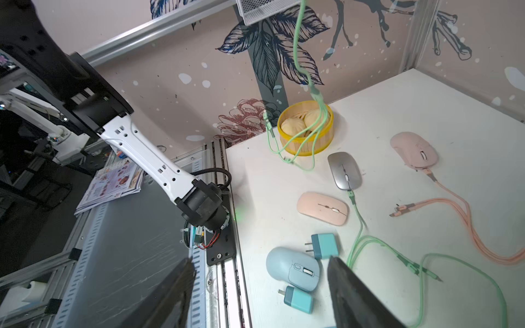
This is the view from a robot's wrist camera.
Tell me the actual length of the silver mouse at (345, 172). approximately 4.1 inches
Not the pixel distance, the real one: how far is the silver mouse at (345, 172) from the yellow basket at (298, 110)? approximately 9.4 inches
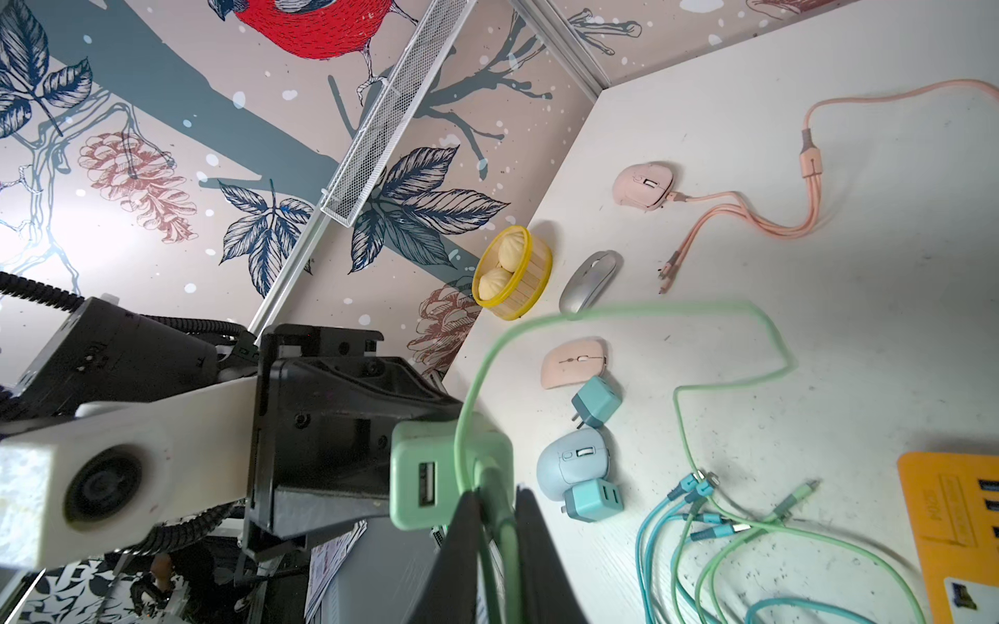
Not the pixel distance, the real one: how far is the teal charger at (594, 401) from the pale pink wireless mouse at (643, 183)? approximately 11.7 inches
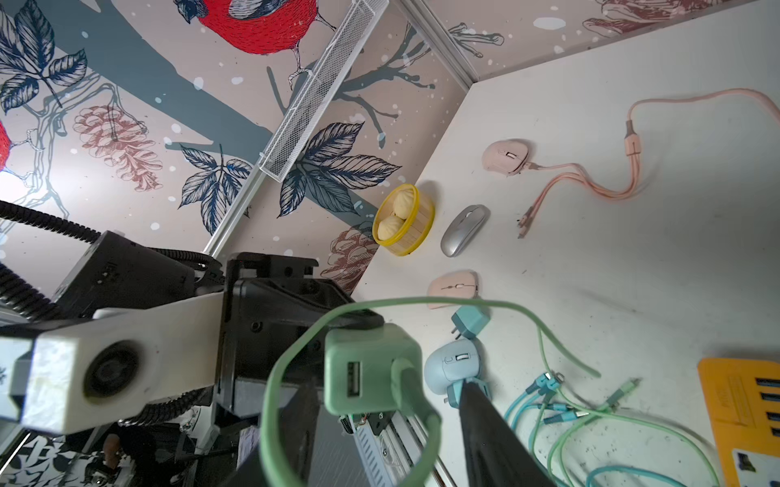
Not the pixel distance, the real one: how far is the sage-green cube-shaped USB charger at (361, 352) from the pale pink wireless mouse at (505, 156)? approximately 20.1 inches
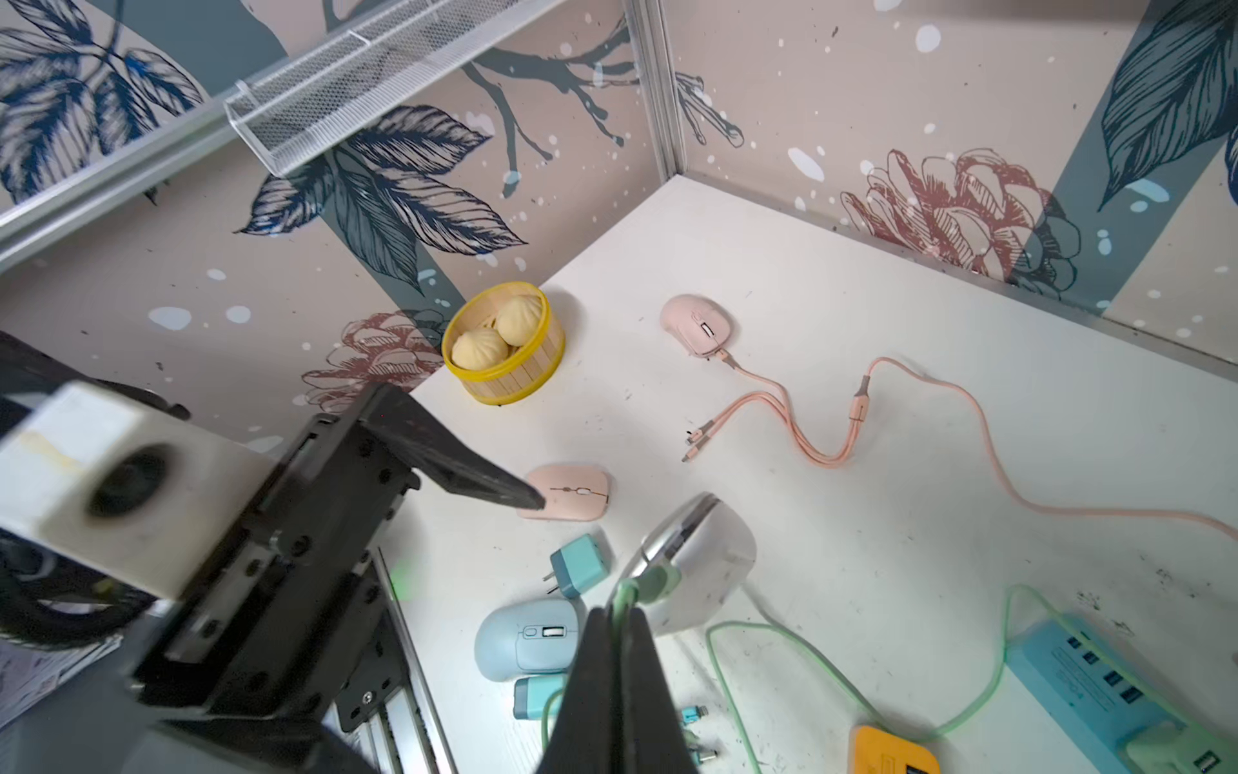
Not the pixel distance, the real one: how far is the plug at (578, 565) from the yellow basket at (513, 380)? approximately 9.6 inches
